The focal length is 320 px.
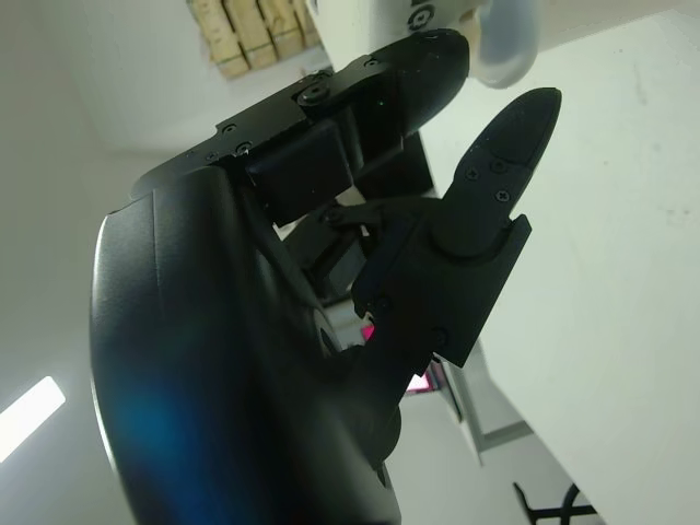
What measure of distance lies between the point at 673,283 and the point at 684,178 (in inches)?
3.15

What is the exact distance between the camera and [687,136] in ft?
0.556

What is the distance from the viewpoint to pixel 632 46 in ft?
0.578

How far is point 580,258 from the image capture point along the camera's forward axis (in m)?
0.304

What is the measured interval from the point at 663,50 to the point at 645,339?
22.1 centimetres

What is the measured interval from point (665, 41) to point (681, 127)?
0.151 feet

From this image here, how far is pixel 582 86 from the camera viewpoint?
0.729ft

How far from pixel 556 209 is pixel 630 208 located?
83mm

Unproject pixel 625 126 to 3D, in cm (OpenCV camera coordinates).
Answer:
(18.0, -8.1, 20.3)

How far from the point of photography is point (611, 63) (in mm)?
193

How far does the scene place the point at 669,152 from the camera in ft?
0.600

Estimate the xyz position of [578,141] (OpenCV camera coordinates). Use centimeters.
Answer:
(18.1, -8.6, 24.6)

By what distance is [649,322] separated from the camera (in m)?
0.254

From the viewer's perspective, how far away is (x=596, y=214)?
0.261m

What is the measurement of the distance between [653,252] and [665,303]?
0.138ft

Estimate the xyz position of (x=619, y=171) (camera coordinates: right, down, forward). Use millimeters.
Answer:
(193, -57, 223)

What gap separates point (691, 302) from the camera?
209 mm
